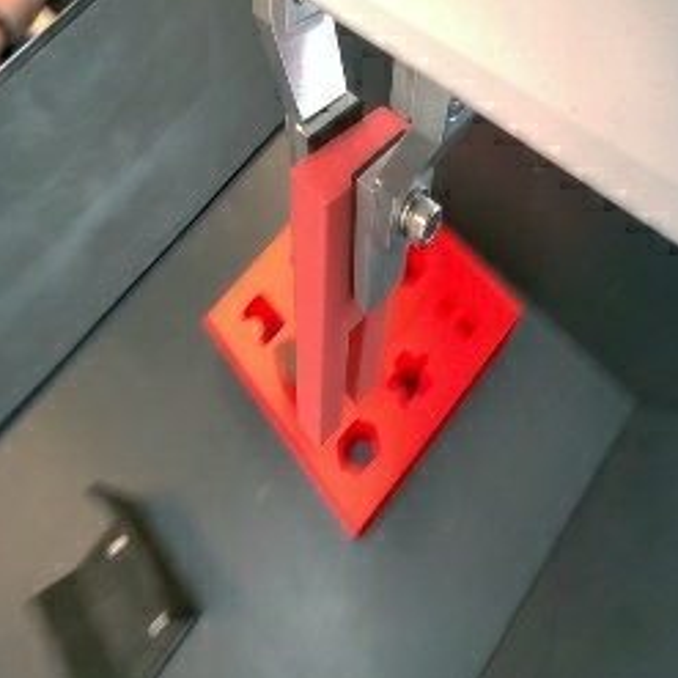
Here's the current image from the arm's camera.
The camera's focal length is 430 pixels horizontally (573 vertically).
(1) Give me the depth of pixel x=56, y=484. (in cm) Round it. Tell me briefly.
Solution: Pixel x=56, y=484 sits 47 cm from the camera.
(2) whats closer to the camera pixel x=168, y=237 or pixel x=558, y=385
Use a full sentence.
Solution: For pixel x=168, y=237 versus pixel x=558, y=385, closer to the camera is pixel x=558, y=385.
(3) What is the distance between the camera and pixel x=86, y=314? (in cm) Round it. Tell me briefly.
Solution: Looking through the camera, pixel x=86, y=314 is about 51 cm away.
